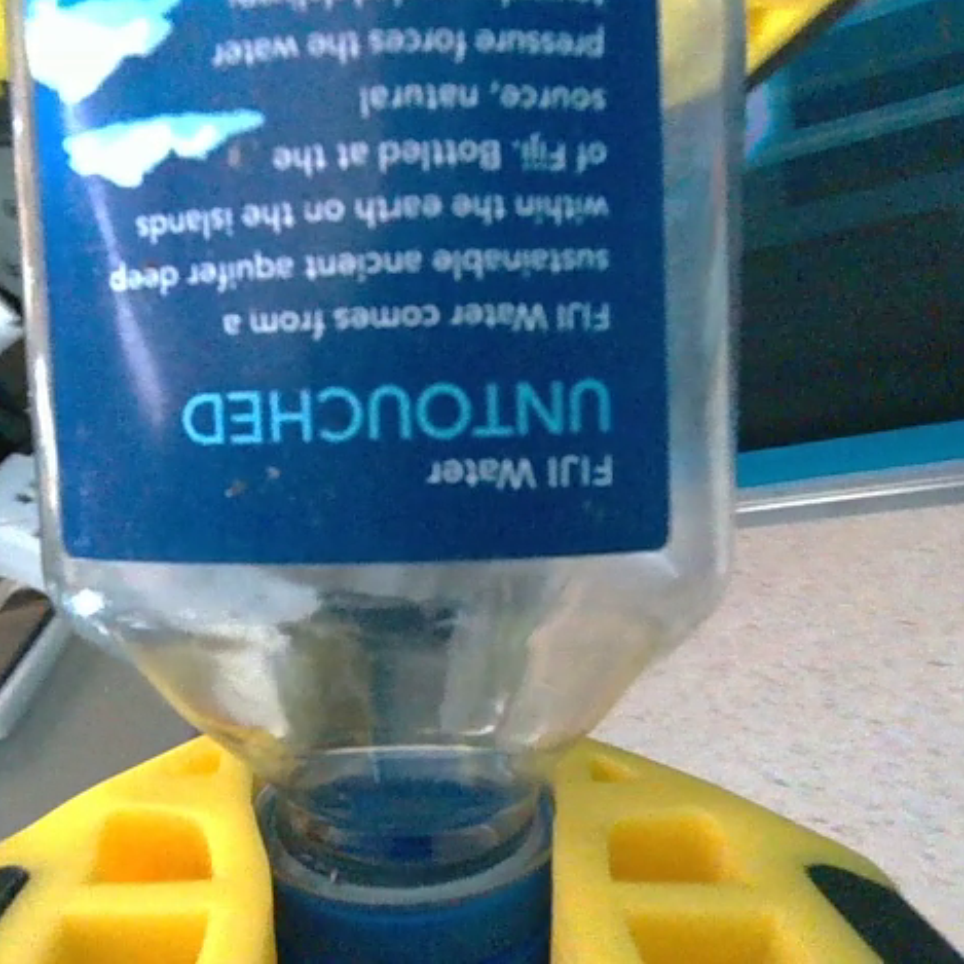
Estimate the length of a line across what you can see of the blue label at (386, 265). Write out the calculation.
Actual size: about 4.8 cm
Opposite edges: (47, 273), (663, 259)
Apparent size = sqrt((663 - 47)^2 + (273 - 259)^2) = 616 px
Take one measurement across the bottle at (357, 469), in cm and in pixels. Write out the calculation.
Actual size: about 5.8 cm
Opposite edges: (42, 469), (730, 469)
Apparent size = 730 - 42 = 688 px
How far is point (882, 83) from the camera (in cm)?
48.4
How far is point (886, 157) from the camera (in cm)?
50.9
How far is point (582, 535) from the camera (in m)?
0.061
